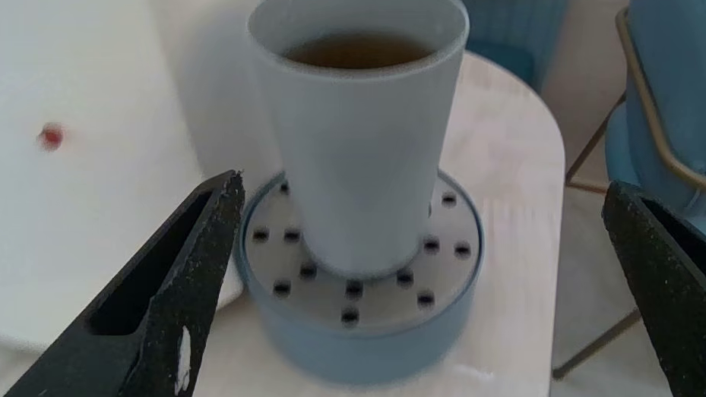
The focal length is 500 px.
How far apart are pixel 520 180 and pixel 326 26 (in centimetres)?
19.8

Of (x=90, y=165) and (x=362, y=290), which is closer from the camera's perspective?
(x=90, y=165)

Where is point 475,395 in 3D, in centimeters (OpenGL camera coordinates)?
(5.9, -9.6, -23.4)

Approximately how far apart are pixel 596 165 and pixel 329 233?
1271mm

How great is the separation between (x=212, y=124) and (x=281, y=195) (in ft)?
0.244

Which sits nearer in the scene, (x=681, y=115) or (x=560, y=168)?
(x=560, y=168)

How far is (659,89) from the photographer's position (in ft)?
2.336

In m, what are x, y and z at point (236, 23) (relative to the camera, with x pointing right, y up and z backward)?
(-0.046, 0.070, -0.200)

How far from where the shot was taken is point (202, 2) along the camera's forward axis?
0.180m

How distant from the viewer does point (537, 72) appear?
119.4cm

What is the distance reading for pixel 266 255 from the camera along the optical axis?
0.789ft

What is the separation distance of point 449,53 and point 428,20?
0.043 m

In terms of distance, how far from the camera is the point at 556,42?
1145 mm

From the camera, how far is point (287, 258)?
0.239m

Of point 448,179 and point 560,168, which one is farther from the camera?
point 560,168

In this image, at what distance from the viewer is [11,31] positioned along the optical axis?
144mm

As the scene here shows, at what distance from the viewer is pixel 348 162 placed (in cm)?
17.8
